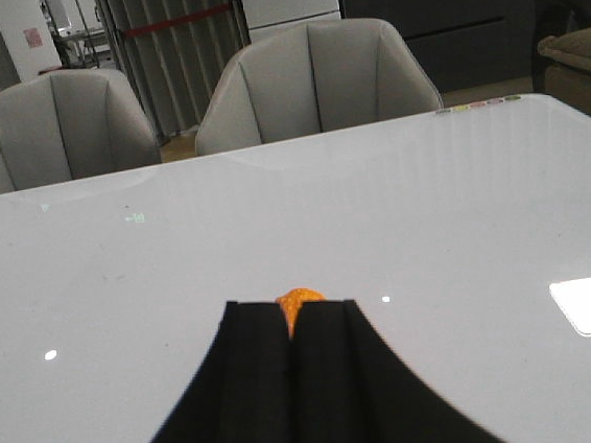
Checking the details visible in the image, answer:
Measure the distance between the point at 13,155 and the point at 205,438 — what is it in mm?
1291

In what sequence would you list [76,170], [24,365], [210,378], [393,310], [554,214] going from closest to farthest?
1. [210,378]
2. [393,310]
3. [24,365]
4. [554,214]
5. [76,170]

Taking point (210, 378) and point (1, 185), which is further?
point (1, 185)

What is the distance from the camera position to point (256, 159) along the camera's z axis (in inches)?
33.65

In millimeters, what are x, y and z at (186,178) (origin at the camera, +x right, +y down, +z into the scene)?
(-179, -71, 835)

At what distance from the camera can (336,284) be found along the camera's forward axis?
47.7 cm

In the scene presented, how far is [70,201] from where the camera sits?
84.0 centimetres

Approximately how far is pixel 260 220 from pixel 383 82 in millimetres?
513

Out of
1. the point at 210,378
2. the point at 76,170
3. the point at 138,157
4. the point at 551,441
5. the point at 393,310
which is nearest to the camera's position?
the point at 210,378

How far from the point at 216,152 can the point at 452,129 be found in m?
0.442

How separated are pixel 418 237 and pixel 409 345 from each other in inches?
6.34

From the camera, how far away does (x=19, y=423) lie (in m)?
0.392

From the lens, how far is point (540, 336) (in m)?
0.372

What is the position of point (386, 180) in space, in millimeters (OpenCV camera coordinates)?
(119, -54, 671)

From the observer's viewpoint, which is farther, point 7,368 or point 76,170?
point 76,170

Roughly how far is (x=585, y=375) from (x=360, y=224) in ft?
0.916

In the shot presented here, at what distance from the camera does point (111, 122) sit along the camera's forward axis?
3.773ft

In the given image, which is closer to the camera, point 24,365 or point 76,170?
point 24,365

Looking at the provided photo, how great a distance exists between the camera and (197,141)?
0.995 meters

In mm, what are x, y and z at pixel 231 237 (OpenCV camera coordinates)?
(-76, 19, 608)

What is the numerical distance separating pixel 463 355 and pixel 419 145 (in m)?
0.447

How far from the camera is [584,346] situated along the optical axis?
14.05 inches

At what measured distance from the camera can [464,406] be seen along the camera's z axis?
332mm
